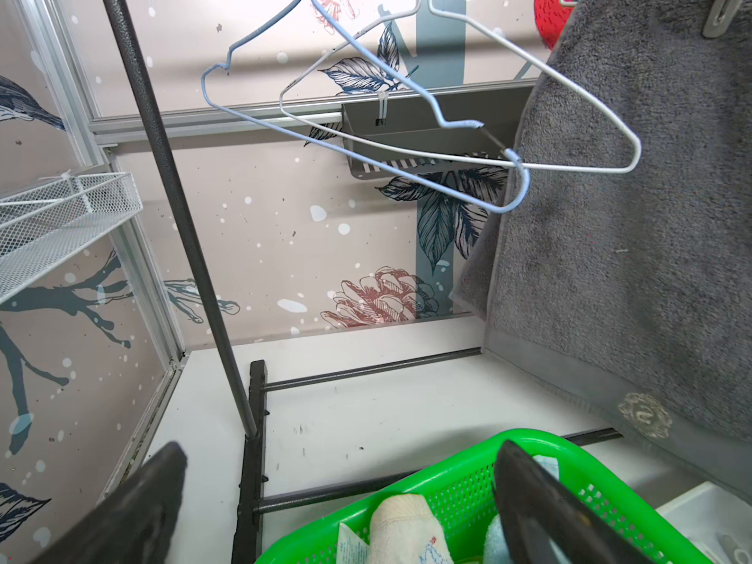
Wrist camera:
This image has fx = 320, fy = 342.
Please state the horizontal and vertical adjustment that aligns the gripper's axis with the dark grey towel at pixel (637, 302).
Move the gripper 28.9 cm to the right and 7.3 cm down.
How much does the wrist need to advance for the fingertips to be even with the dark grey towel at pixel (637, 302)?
Roughly 19.9 cm ahead of the tips.
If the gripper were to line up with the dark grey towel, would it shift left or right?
Hmm, right.
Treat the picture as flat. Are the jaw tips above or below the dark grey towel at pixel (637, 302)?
In the picture, the jaw tips are below the dark grey towel at pixel (637, 302).
